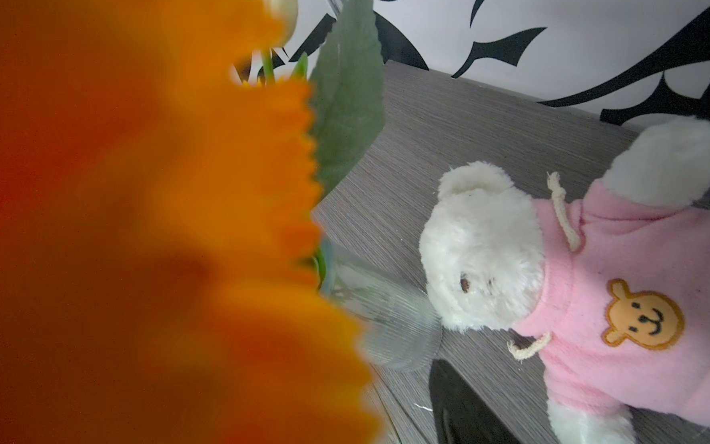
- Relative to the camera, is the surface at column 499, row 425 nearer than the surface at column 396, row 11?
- yes
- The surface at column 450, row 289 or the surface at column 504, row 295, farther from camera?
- the surface at column 450, row 289
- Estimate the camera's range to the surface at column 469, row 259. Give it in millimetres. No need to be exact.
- 203mm
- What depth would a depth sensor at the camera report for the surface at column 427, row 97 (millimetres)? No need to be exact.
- 435mm
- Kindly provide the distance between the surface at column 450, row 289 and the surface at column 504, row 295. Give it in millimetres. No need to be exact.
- 41mm
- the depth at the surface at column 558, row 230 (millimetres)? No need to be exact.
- 194mm
